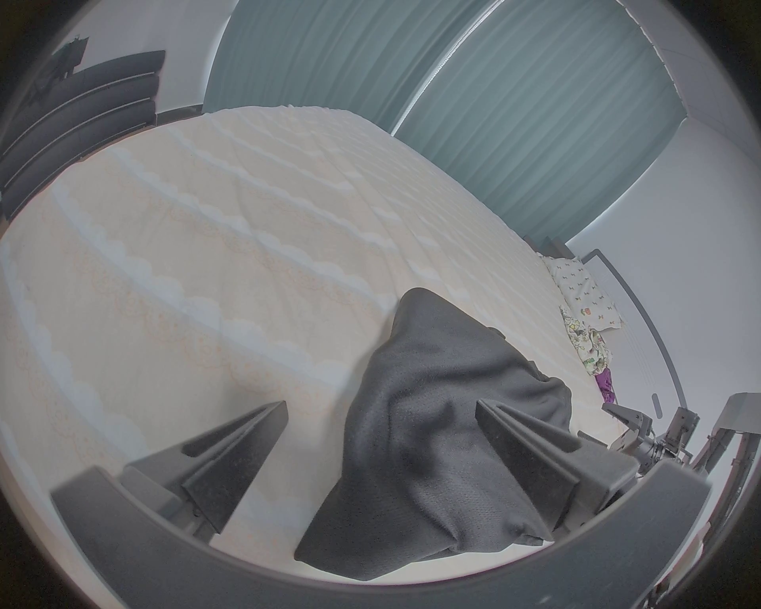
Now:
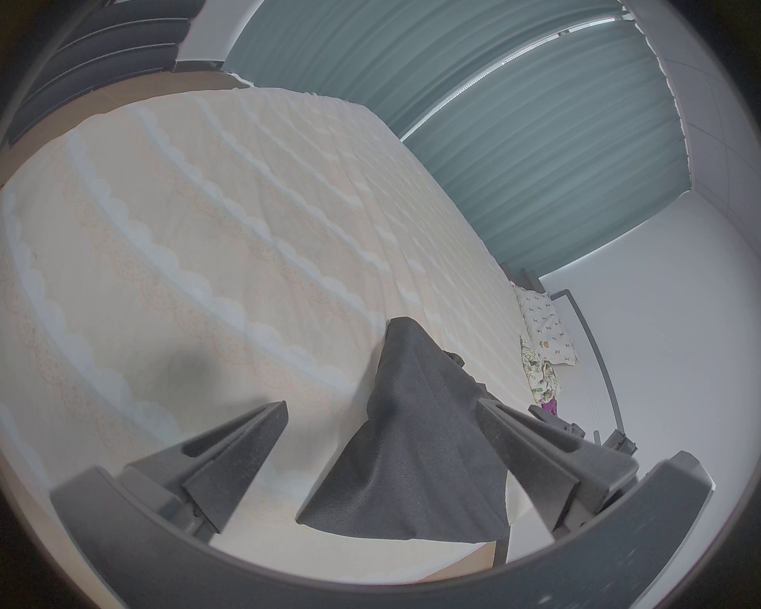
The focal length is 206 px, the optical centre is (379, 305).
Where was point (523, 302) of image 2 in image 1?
[554, 271]
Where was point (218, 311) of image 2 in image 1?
[191, 311]
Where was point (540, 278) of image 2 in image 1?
[566, 244]
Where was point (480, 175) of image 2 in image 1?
[480, 150]
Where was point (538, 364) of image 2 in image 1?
[584, 333]
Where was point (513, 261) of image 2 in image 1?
[535, 231]
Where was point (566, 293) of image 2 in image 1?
[596, 253]
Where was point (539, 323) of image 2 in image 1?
[576, 290]
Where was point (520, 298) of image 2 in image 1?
[551, 268]
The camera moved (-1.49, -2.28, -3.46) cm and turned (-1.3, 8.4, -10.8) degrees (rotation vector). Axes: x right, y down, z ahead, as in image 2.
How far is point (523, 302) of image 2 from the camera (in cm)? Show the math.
Match in image 1: (554, 271)
Lens distortion: too large to triangulate
Depth ≈ 139.2 cm
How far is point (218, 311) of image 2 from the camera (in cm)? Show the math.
Match in image 1: (191, 311)
Lens distortion: too large to triangulate
Depth ≈ 10.6 cm
